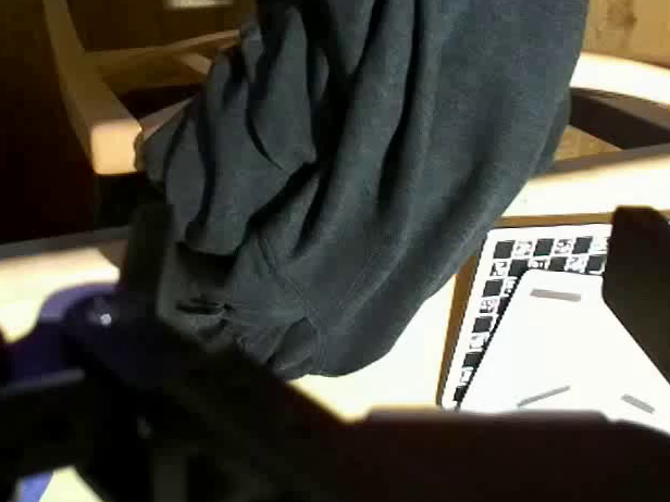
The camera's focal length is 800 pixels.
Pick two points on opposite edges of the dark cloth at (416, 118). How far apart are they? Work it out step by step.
Actual span ≈ 18.3 cm
Edges: (256, 23), (523, 182)
Span in pixels = sqrt((523 - 256)^2 + (182 - 23)^2) = 311 px
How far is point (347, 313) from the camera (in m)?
0.490
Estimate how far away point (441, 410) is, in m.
0.767
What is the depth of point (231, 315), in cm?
49.0
